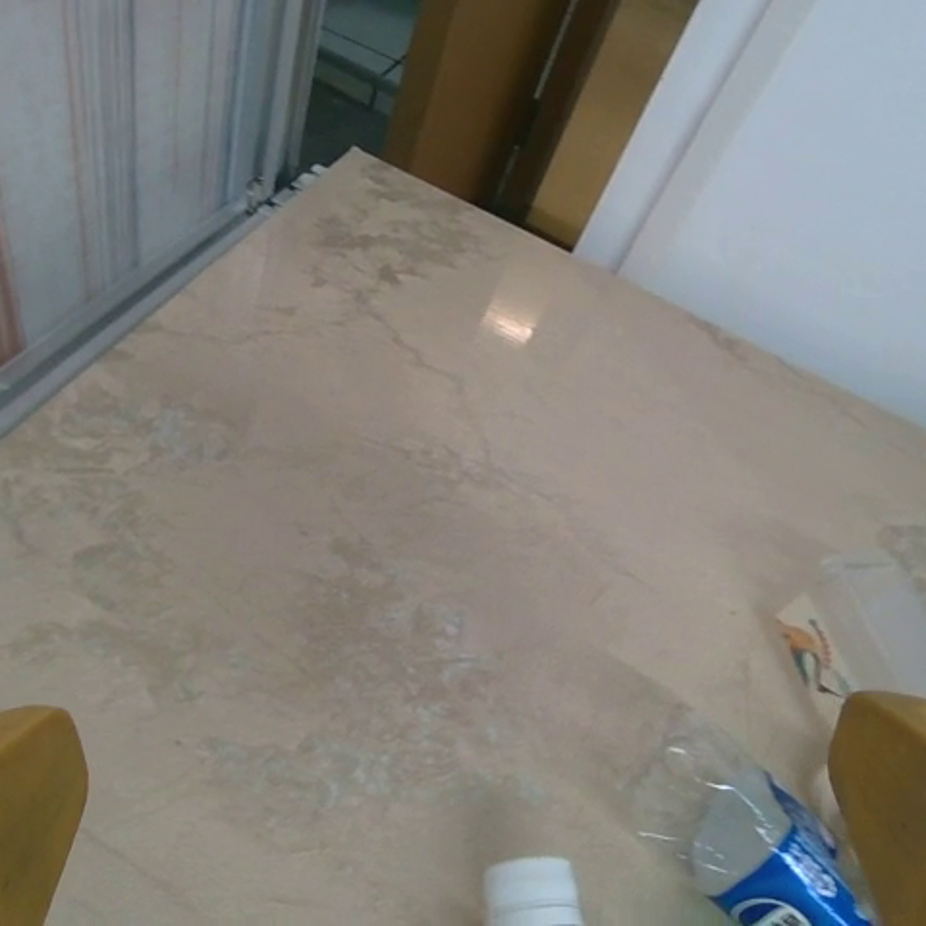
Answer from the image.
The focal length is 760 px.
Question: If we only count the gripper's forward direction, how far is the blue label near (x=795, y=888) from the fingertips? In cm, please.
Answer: Roughly 9.8 centimetres ahead of the tips.

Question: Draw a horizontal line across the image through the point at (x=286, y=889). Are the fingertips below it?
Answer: No.

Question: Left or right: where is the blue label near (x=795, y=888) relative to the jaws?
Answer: Right, that's it.

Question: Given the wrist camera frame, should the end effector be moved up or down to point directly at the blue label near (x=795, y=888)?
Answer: Go down.

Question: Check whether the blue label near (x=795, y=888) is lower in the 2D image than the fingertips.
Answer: Yes.

